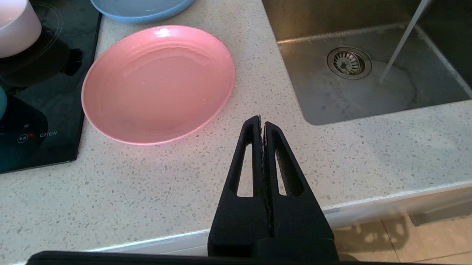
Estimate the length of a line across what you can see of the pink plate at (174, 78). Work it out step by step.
Actual span: about 20.5 cm
Edges: (84, 111), (232, 58)
Span in the image = sqrt((232 - 84)^2 + (111 - 58)^2) = 157 px
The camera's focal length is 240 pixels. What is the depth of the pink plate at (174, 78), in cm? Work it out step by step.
Depth = focal length * actual span / span in the image = 240 * 20.5 / 157 = 31.3 cm
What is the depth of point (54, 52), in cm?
38.8
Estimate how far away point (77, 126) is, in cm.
31.8
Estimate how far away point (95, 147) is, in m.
0.306
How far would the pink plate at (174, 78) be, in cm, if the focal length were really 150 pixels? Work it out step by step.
Depth = focal length * actual span / span in the image = 150 * 20.5 / 157 = 19.6 cm
